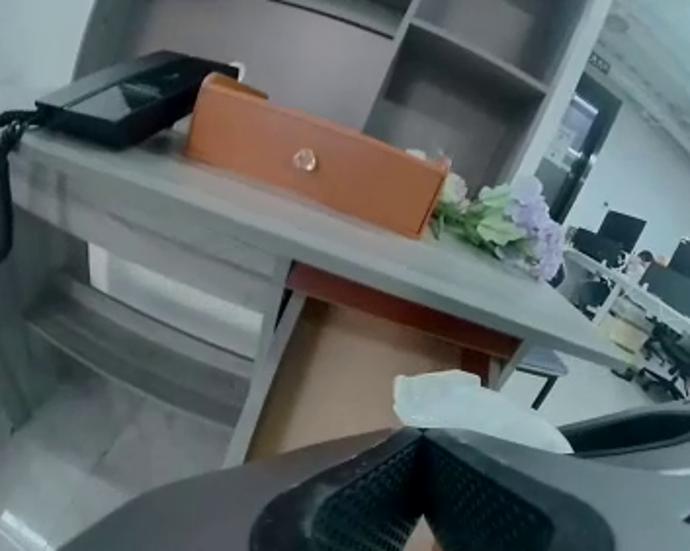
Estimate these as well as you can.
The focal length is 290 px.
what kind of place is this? it looks like an office, with desks, monitors and chairs in the background.
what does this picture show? a gripper in front of a grey desk that has a black phone, an orange-brown drawer-like piece and a bunch of flowers on top.
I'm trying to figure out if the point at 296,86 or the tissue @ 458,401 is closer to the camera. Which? tissue @ 458,401
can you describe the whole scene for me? a grey wooden desk with shelves above it fills most of the tilted view, holding a black telephone, an orange-brown drawer-like piece with a clear knob, and some purple and white flowers. below the desktop is an open compartment, and a crumpled white thing shows just above the dark gripper at the bottom. more desks, monitors and chairs can be seen in the background on the right.
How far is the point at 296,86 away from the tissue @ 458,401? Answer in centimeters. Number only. 61.8
